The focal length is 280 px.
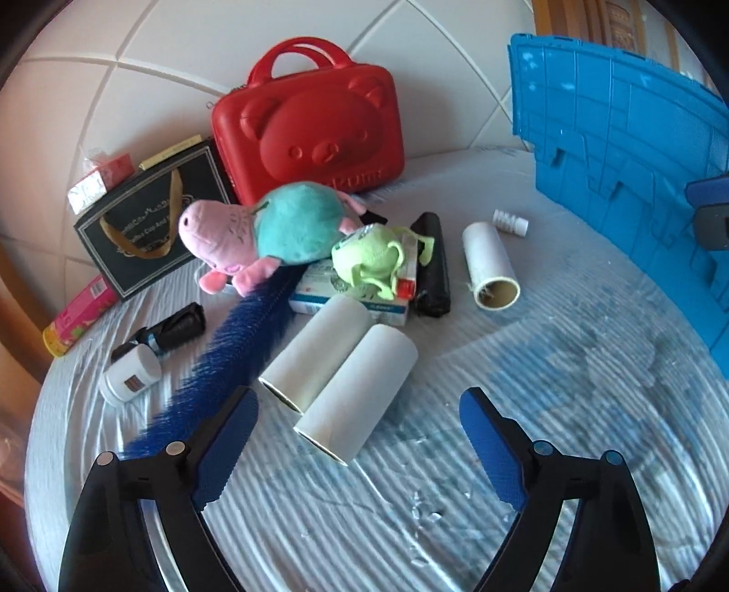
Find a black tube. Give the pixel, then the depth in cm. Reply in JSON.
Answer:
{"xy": [430, 269], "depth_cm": 26.6}

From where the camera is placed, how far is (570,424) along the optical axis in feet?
0.552

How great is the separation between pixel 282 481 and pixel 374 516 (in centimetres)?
7.4

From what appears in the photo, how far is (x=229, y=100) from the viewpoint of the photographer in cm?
27.9

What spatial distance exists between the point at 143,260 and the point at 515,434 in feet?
1.716

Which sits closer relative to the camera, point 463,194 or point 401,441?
point 401,441

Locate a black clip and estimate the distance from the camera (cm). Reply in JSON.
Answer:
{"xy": [168, 330], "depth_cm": 26.9}

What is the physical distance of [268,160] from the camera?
344 mm

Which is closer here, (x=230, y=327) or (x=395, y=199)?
(x=230, y=327)

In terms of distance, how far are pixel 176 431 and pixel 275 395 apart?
0.100 metres

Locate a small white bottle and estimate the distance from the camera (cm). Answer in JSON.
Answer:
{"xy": [510, 222], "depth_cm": 33.0}

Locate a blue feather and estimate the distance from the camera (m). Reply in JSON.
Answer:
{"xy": [227, 360], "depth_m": 0.241}

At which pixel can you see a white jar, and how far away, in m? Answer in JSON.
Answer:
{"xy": [129, 378], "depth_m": 0.220}

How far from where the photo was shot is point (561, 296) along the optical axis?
258 millimetres

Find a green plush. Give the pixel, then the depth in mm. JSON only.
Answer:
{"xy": [371, 262], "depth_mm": 242}

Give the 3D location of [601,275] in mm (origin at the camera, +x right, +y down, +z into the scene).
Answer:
(320, -48, 269)

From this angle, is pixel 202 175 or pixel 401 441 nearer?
pixel 401 441

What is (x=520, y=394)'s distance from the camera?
0.198 m

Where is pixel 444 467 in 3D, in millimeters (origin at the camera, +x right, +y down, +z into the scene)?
(60, 112, 172)

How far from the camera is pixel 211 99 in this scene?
351 millimetres

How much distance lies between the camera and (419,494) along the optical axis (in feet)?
0.531

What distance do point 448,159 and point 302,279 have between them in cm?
51.1

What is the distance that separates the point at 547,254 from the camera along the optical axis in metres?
0.307
